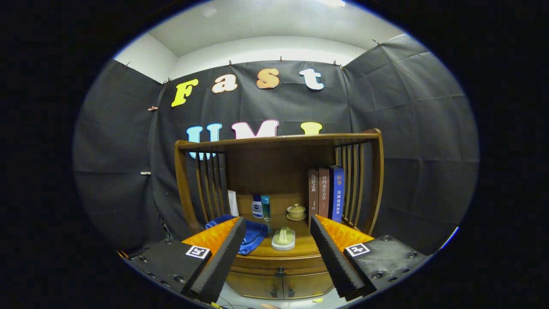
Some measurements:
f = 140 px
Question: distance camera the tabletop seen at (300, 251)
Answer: 33.4 cm

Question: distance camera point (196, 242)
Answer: 7.6 cm

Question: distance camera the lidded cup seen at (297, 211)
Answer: 54.0 cm

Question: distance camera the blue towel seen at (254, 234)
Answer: 38.8 cm

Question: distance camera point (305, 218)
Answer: 56.1 cm

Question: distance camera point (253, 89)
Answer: 103.2 cm

